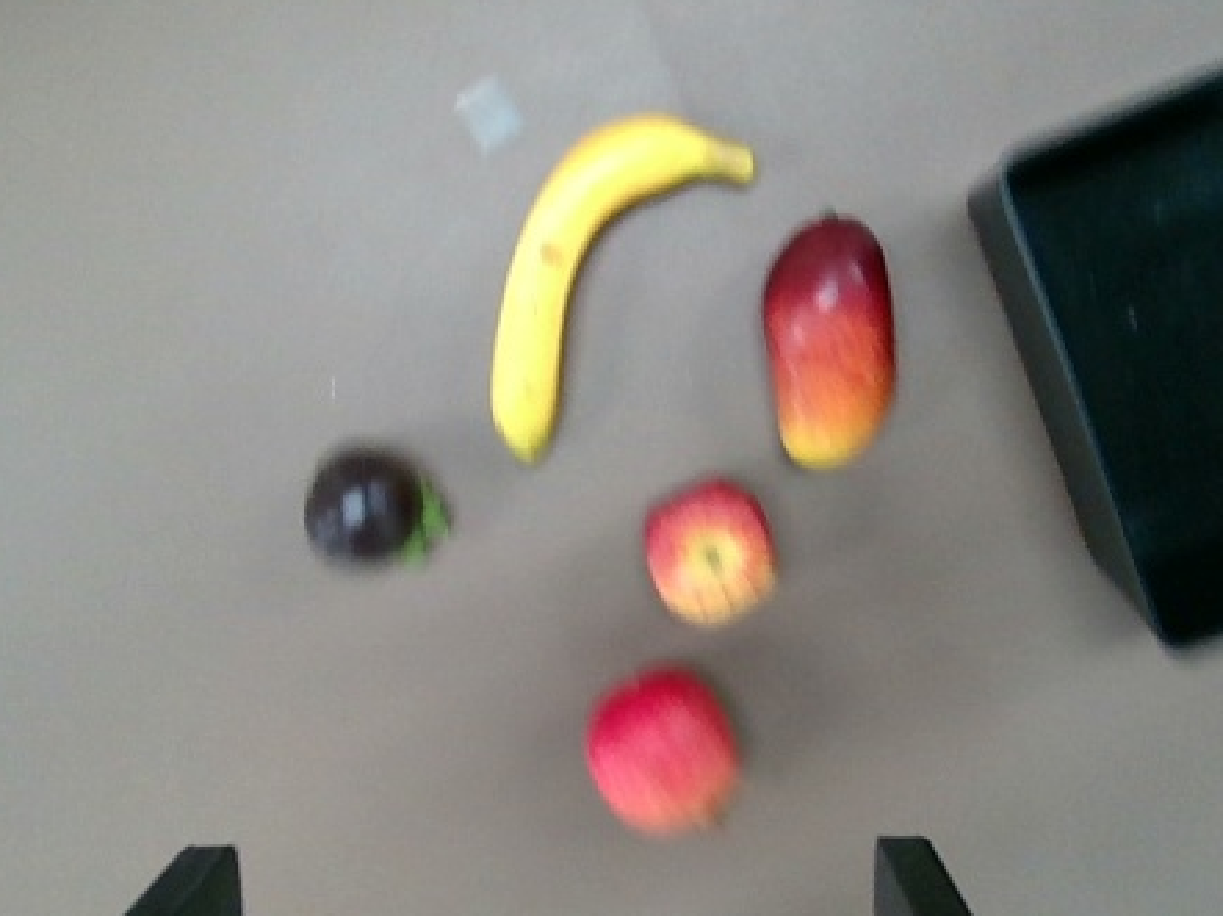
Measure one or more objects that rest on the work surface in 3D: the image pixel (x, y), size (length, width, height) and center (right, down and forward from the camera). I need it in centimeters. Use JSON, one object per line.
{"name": "yellow banana", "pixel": [615, 167], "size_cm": [18.4, 7.6, 4.3], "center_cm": [-1.4, -9.5, 53.5]}
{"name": "red apple", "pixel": [662, 748], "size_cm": [8.0, 7.2, 6.2], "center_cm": [2.8, 14.9, 56.5]}

